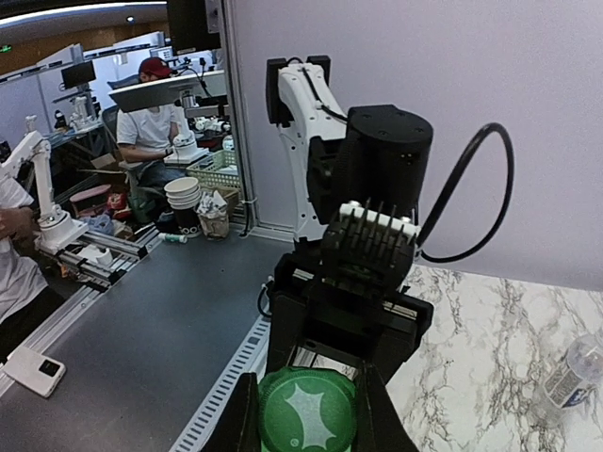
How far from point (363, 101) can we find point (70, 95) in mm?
3300

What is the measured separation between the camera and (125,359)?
50.2 centimetres

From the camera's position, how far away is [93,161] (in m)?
2.761

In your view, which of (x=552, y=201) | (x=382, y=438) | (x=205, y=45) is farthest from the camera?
(x=205, y=45)

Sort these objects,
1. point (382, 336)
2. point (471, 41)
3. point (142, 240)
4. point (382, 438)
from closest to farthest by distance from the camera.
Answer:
point (382, 438), point (382, 336), point (471, 41), point (142, 240)

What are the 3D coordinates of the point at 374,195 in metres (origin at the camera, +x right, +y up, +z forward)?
(0.054, 0.019, 0.211)

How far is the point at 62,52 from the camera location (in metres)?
2.387

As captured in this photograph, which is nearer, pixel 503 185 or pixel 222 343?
pixel 222 343

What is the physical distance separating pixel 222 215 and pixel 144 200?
67.25 inches

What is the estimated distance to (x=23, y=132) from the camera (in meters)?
2.303

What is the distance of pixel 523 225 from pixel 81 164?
3555 millimetres

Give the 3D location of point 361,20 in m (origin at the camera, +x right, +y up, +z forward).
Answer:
(0.129, 0.385, 0.526)

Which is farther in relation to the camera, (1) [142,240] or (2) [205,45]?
(1) [142,240]

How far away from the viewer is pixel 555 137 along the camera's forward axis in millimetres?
481

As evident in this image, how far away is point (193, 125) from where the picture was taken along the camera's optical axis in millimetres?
1300

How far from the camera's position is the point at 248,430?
0.219 ft

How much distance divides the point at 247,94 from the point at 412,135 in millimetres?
580

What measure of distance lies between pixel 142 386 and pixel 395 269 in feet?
1.684

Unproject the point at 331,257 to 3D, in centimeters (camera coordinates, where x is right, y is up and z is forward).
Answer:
(1.5, -1.4, 12.8)

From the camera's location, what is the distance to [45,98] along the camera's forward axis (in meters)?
2.404

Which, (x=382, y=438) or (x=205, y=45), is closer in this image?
(x=382, y=438)

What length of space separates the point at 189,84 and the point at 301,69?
55.2 cm

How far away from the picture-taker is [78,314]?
1.960 feet
